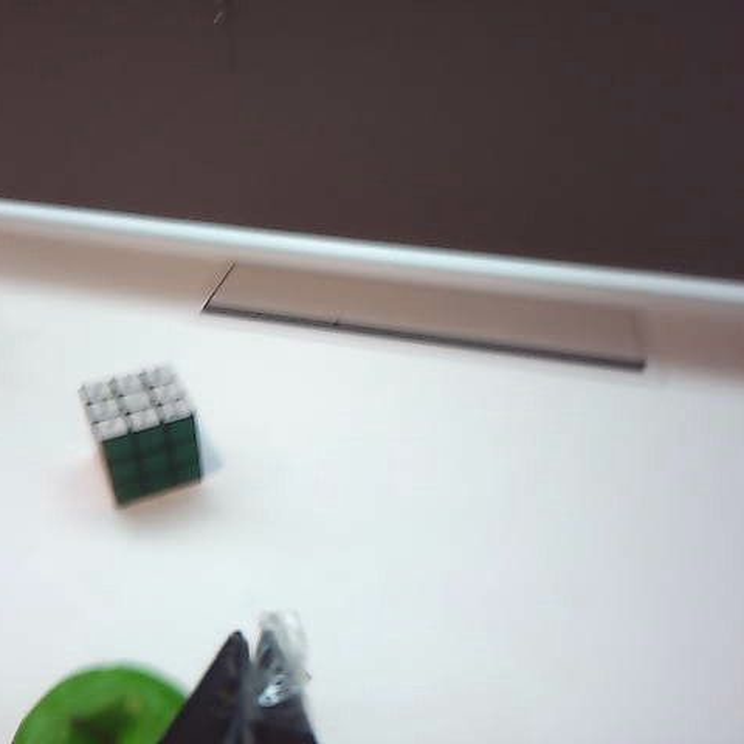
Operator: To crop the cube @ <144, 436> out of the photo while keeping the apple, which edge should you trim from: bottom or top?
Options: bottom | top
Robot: top
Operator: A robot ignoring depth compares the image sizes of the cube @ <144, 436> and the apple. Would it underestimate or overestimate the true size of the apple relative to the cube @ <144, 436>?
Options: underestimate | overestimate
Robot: overestimate
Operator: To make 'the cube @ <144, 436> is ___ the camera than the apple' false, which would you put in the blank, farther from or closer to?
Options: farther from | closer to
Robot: closer to
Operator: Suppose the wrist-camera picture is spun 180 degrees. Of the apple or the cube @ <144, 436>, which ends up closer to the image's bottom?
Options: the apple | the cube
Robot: the cube
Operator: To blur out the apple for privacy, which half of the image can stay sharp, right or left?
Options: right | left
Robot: right
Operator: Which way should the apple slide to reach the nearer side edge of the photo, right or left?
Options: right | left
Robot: left
